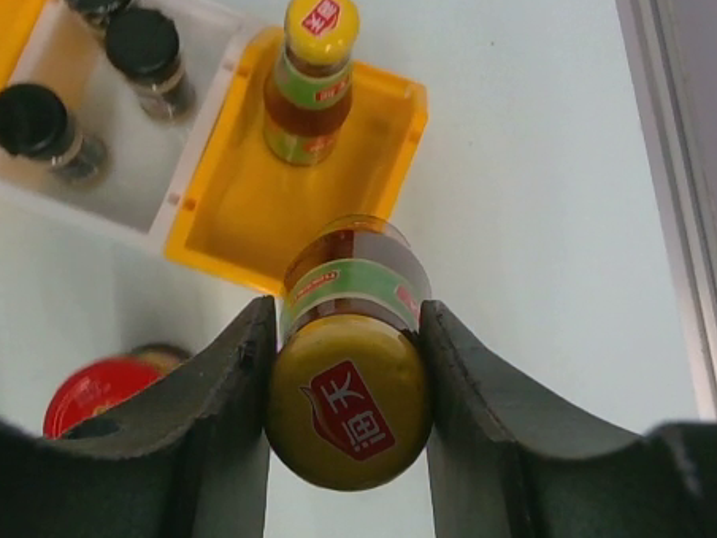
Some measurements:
Measured from the camera, pixel (53,251) is 425 mm away.
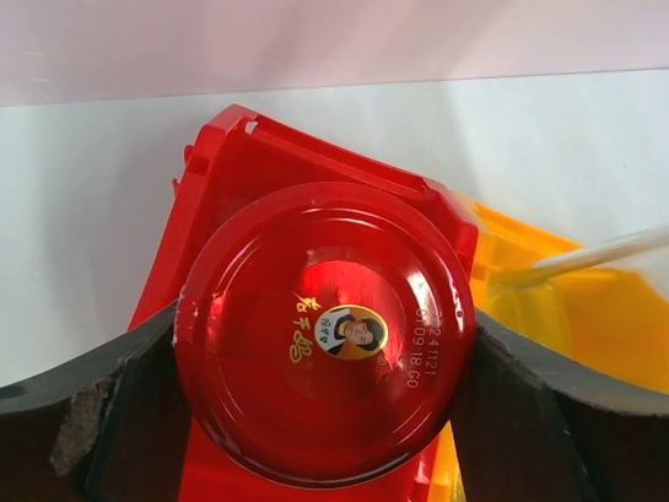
Measured from the camera, pixel (198,222) is 176 mm away.
